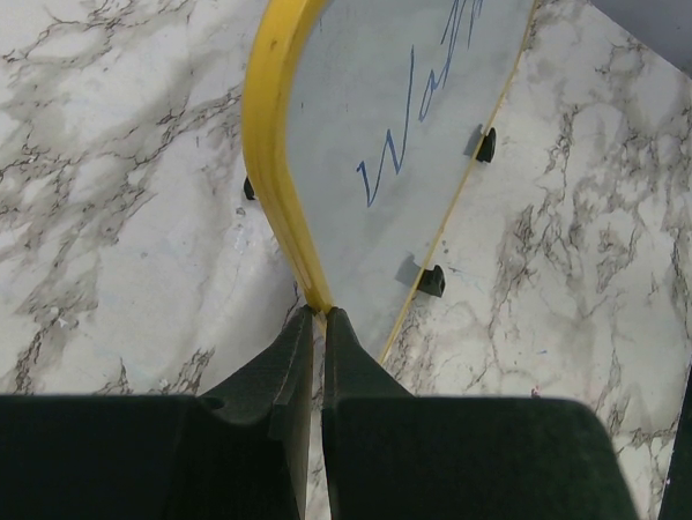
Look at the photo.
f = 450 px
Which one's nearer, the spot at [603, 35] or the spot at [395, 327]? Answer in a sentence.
Pretty sure it's the spot at [395, 327].
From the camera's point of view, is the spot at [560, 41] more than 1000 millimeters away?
no
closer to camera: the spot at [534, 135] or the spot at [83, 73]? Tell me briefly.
Closer: the spot at [83, 73]
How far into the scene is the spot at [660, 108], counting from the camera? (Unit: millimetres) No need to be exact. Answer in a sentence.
It's roughly 511 millimeters from the lens.
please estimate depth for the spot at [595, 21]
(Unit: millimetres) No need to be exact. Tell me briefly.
523 millimeters or so.
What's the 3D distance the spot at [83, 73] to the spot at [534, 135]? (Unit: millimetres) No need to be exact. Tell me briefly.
approx 399 millimeters
